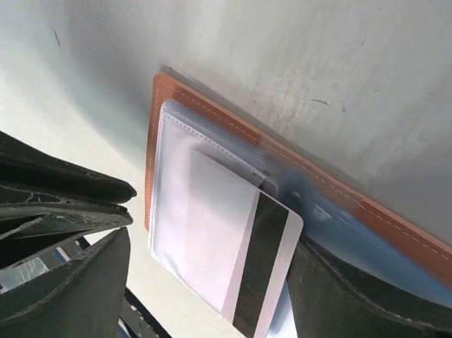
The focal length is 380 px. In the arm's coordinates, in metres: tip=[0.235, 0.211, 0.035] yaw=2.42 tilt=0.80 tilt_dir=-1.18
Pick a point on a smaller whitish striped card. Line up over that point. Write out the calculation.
Smaller whitish striped card: at (226, 232)
Where the gripper would land: (229, 220)
Error right in the picture ≈ -0.001 m
Error up in the picture ≈ -0.006 m
Picture right, in the arm's axes = (cos(yaw), sin(yaw)) = (cos(2.42), sin(2.42)) = (-0.751, 0.661)
Picture up, in the arm's axes = (-sin(yaw), cos(yaw)) = (-0.661, -0.751)
Move = error right × picture right + error up × picture up = -0.001 × (-0.751, 0.661) + (-0.006) × (-0.661, -0.751) = (0.005, 0.004) m
Target = tip + move = (0.235, 0.211) + (0.005, 0.004) = (0.240, 0.215) m
Length of the move = √(0.005² + 0.004²) = 0.006 m
Already lined up (within 0.02 m)? 0.006 < 0.02, so yes
